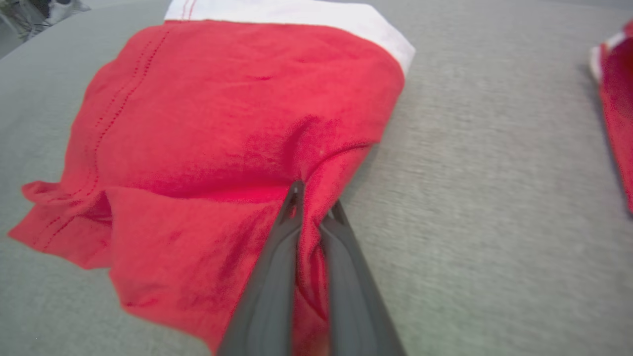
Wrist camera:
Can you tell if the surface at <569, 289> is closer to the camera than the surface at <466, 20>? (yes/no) Yes
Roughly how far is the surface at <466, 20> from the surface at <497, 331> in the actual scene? ~22.5 cm
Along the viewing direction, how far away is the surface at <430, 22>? ~19.9 cm
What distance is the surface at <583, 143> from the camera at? ~11.4 cm
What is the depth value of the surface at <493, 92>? ~14.0 cm
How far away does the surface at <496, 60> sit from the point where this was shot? ~15.8 cm
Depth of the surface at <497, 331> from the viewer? ~8.2 cm
